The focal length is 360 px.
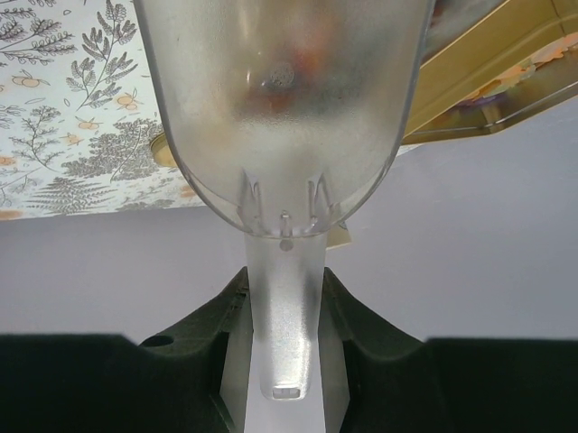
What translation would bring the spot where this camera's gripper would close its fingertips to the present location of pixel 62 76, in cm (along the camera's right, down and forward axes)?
(-14.2, -11.1, 7.3)

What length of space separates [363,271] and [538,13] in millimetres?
636

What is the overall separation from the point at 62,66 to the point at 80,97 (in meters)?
0.037

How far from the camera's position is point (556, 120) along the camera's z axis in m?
0.534

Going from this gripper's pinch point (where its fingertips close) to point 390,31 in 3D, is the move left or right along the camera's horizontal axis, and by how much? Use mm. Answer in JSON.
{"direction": "right", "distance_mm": 23}

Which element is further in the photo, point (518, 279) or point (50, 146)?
point (518, 279)

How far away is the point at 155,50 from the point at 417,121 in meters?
0.295

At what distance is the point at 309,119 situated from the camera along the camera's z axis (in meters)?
0.082

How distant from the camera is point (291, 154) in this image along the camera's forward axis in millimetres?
86

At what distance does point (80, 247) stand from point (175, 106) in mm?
555

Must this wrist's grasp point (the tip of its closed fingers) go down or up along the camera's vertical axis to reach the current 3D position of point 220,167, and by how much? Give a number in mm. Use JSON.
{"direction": "up", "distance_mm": 32}

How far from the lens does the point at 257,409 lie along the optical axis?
686mm

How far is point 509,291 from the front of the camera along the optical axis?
1.985 feet

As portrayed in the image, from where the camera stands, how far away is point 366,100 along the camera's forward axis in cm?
8.2

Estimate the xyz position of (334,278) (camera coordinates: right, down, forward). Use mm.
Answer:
(15, 19, 116)

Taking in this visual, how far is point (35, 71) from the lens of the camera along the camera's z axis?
0.697 ft

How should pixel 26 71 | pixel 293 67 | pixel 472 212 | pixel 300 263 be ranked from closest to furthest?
1. pixel 293 67
2. pixel 300 263
3. pixel 26 71
4. pixel 472 212

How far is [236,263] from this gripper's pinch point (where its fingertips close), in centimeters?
60.5

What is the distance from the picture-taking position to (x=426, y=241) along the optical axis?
70.6 cm

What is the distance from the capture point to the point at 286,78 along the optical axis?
78mm

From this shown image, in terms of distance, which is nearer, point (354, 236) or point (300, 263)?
point (300, 263)

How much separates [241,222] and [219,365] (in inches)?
1.56

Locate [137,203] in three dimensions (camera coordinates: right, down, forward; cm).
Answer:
(-23.2, -2.6, 54.1)

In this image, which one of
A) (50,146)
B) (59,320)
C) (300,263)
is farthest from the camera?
(59,320)

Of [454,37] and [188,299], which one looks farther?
[188,299]

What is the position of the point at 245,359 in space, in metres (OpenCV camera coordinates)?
(-0.013, 0.040, 0.101)

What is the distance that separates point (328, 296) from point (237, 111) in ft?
0.182
